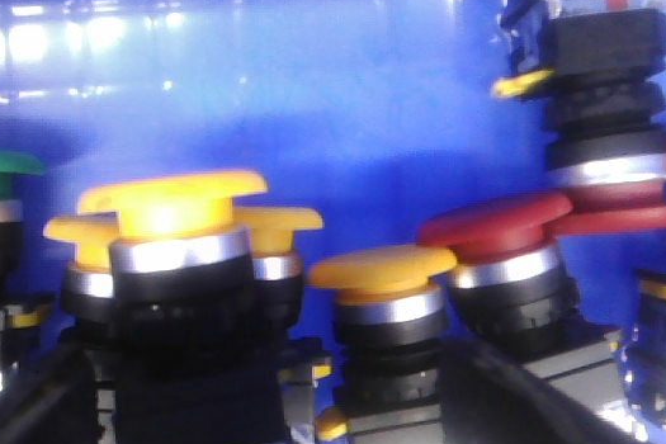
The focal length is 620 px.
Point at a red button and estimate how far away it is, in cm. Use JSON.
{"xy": [501, 227], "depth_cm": 14.8}
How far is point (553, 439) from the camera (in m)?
0.079
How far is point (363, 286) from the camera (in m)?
0.149
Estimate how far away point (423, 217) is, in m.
0.181
